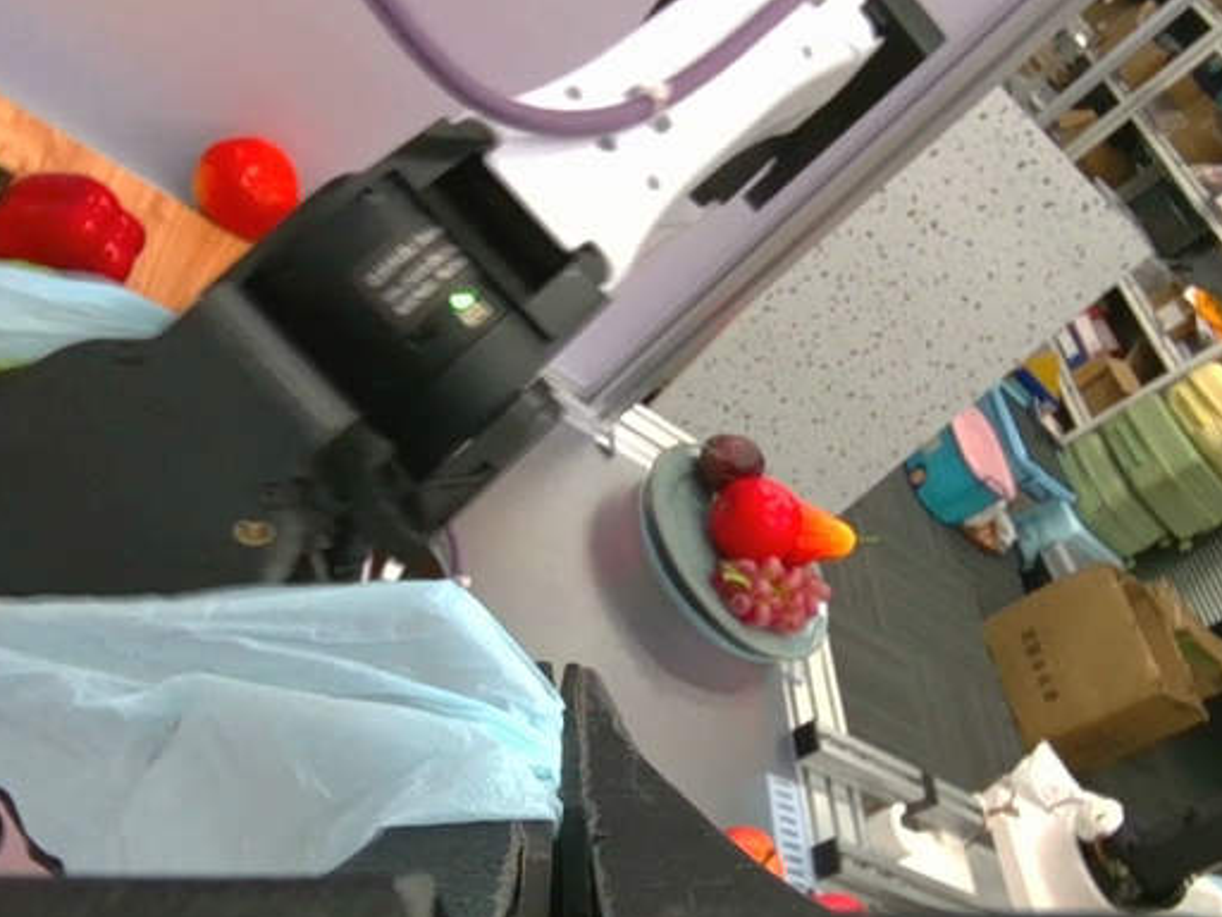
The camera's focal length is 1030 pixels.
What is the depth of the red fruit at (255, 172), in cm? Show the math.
True size ≈ 7.2 cm
Edge pixels: (211, 218), (280, 148)
Size in the image = √((280 - 211)² + (218 - 148)²) = 98 px
Depth = focal length · true size / size in the image = 1030 · 7.2 / 98 = 75.7 cm
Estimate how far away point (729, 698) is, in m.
0.865
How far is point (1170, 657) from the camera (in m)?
3.186
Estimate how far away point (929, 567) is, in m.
3.476
